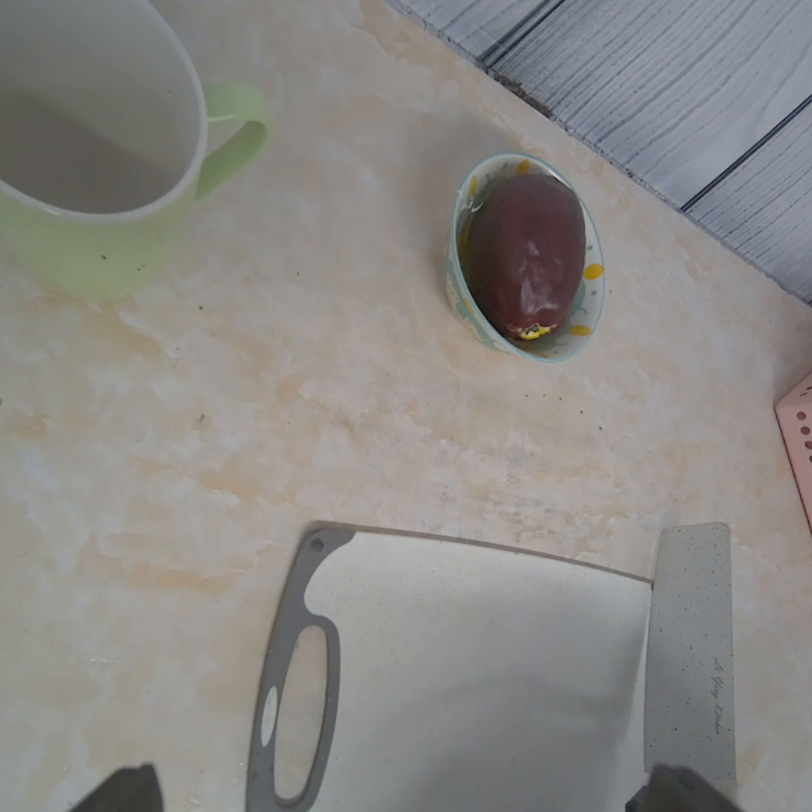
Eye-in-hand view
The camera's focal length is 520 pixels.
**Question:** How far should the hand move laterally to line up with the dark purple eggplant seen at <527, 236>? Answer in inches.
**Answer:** Right by 3.2 in

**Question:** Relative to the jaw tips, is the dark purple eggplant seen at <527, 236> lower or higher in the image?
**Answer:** Higher

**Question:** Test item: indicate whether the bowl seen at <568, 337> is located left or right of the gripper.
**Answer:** Right

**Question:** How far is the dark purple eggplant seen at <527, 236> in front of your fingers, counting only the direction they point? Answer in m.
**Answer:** Approximately 0.258 m

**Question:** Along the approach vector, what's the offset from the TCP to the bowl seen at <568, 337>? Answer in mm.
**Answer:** Approximately 280 mm

